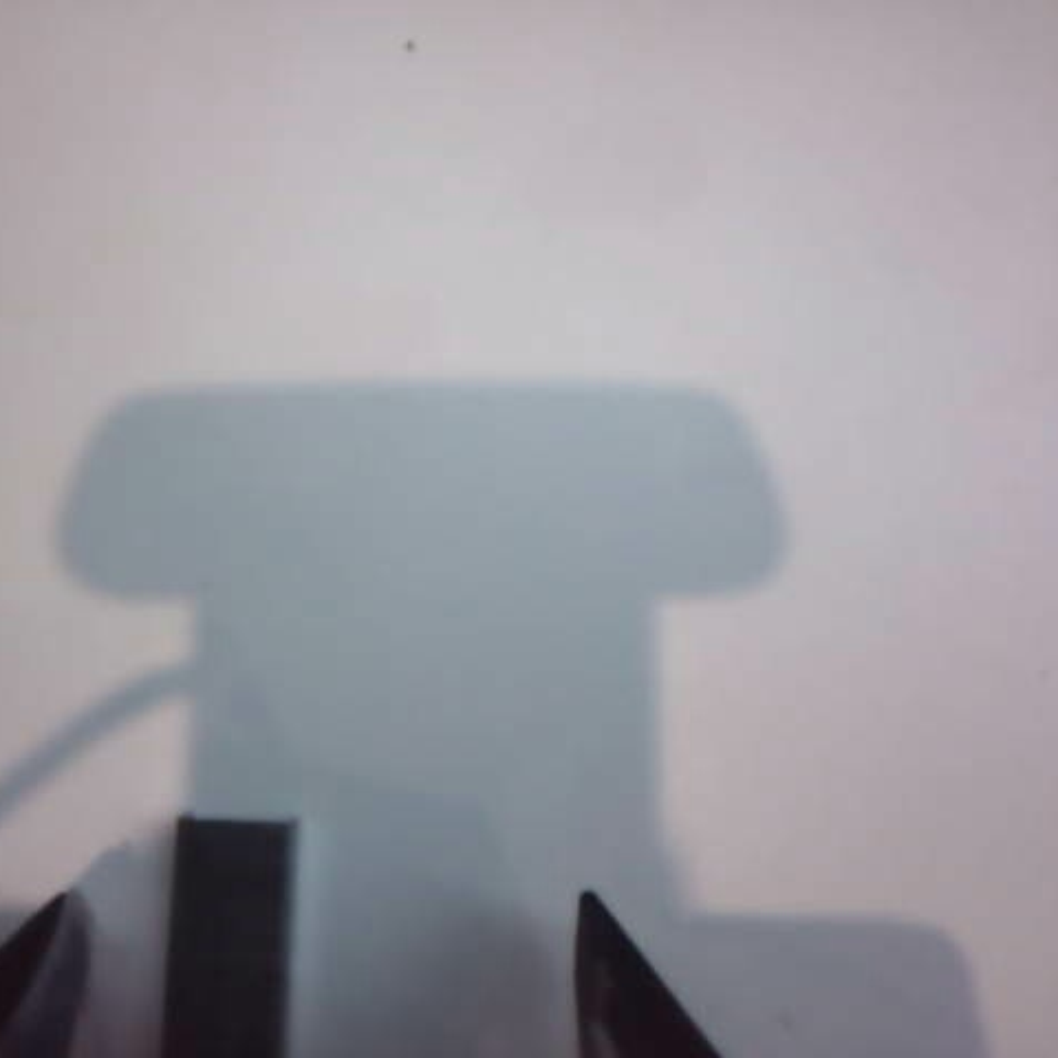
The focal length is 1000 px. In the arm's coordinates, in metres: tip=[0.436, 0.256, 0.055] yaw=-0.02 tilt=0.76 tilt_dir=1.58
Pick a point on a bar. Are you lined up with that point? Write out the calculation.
Bar: at (230, 937)
Spot straight below the gripper: (341, 896)
Gap right in the picture: about -0.011 m
Gap up in the picture: about -0.004 m
Picture right, in the arm's axes = (cos(yaw), sin(yaw)) = (cos(-0.02), sin(-0.02)) = (1.000, -0.020)
Picture up, in the arm's axes = (-sin(yaw), cos(yaw)) = (0.020, 1.000)
Move = gap right * picture right + gap up * picture up = -0.011 * (1.000, -0.020) + (-0.004) * (0.020, 1.000) = (-0.011, -0.004) m
Target = tip + move = (0.436, 0.256) + (-0.011, -0.004) = (0.425, 0.252) m
Distance to move = sqrt((-0.011)^2 + (-0.004)^2) = 0.012 m
Lined up (within 0.02 m)? 0.012 < 0.02, so yes
